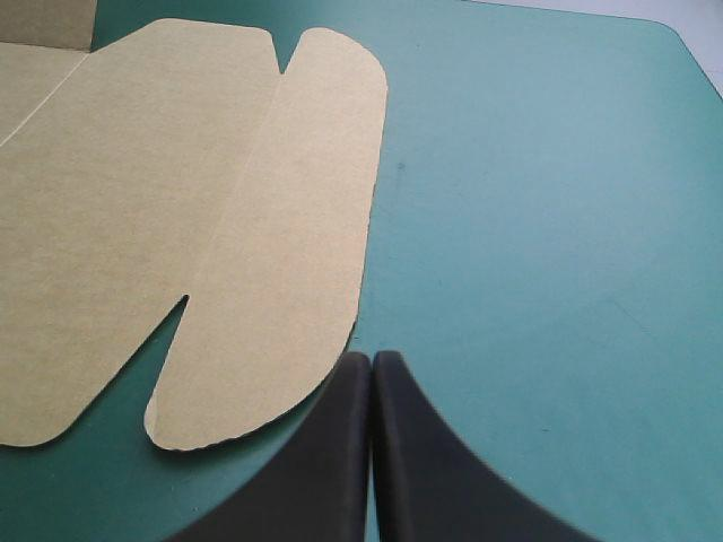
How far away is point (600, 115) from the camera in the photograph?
0.53 m

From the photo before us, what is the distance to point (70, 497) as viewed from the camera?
9.68 inches

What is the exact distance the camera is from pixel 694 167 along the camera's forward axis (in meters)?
0.48

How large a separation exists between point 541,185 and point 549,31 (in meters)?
0.30

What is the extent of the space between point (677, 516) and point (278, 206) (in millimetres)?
289

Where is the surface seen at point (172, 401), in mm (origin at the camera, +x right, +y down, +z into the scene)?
(-94, 79, 281)

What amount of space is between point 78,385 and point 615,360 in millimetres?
295

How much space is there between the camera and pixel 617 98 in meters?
0.56

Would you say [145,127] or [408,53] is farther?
[408,53]

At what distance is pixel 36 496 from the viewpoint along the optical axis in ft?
0.80

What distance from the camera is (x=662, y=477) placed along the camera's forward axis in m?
0.28

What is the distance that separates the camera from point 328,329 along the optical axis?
322 mm

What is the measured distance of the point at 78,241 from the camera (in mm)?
348

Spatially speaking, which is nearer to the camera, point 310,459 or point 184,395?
point 310,459

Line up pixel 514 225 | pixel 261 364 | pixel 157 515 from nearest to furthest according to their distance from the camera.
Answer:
pixel 157 515 < pixel 261 364 < pixel 514 225

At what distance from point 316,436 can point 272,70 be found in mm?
478

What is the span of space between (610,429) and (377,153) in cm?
25.6

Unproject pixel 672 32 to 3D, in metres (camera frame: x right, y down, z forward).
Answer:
(0.382, -0.260, 0.689)

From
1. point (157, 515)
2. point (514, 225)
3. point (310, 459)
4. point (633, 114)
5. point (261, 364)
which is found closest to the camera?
point (310, 459)

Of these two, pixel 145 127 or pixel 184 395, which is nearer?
pixel 184 395

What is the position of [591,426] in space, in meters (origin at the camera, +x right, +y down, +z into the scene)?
(0.123, 0.097, 0.299)

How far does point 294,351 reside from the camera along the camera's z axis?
309 mm

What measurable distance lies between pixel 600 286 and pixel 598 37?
40.4 centimetres
